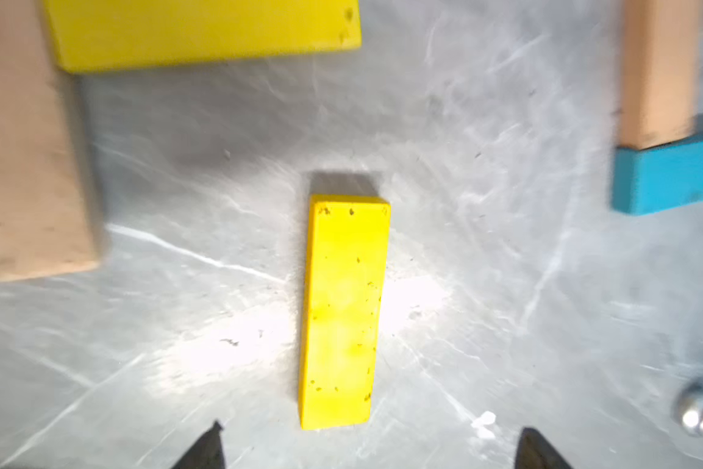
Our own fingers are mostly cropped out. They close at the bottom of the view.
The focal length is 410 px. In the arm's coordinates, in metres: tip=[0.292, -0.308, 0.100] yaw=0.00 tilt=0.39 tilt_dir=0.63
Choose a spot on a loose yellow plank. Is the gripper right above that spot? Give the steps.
Loose yellow plank: at (343, 310)
Going straight down, the gripper lands at: (317, 318)
Error right in the image ≈ 0.010 m
Error up in the image ≈ 0.002 m
Image right, in the arm's axes = (cos(yaw), sin(yaw)) = (cos(0.00), sin(0.00)) = (1.000, 0.000)
Image up, in the arm's axes = (-sin(yaw), cos(yaw)) = (0.000, 1.000)
Move = error right · image right + error up · image up = 0.010 · (1.000, 0.000) + 0.002 · (0.000, 1.000) = (0.010, 0.002) m
Target = tip + move = (0.292, -0.308) + (0.010, 0.002) = (0.302, -0.306) m
Distance to move = √(0.010² + 0.002²) = 0.010 m
Lined up (within 0.02 m)? 0.010 < 0.02, so yes
